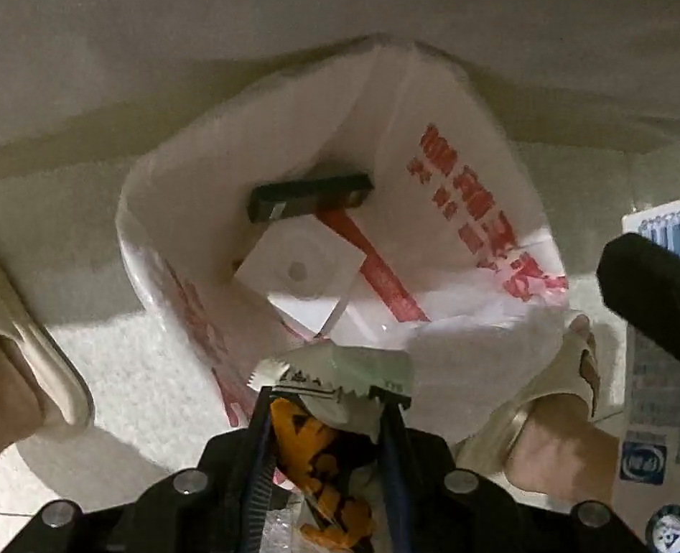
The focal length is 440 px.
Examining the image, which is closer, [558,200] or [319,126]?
[319,126]

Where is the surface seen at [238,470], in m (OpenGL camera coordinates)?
(-0.020, -0.038, -0.080)

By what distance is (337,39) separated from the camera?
7.34 inches

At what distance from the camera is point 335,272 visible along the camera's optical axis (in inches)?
15.34

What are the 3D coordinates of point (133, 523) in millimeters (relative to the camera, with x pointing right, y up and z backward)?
(-35, -42, -60)

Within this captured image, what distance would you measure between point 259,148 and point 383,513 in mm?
231

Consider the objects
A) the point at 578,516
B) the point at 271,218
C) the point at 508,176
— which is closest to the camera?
the point at 578,516

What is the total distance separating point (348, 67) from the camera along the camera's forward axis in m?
0.225

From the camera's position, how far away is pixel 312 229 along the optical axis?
386 millimetres

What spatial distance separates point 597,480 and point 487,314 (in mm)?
221

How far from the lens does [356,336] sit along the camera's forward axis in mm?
414

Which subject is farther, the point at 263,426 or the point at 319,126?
the point at 319,126

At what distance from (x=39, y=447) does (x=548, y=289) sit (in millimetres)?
506

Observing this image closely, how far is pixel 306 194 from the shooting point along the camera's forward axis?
37.1 centimetres

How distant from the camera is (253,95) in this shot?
8.28 inches

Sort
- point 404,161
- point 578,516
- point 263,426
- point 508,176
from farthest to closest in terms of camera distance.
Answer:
point 404,161 → point 508,176 → point 263,426 → point 578,516

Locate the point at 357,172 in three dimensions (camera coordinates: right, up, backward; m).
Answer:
(0.016, 0.092, -0.384)

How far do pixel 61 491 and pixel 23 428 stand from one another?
109mm

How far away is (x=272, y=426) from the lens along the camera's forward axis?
0.099 metres

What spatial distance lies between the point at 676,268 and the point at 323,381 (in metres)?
0.079

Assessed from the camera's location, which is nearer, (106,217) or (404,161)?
(404,161)

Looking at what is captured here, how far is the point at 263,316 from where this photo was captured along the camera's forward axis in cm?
38.2

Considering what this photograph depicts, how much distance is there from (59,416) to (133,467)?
0.096m
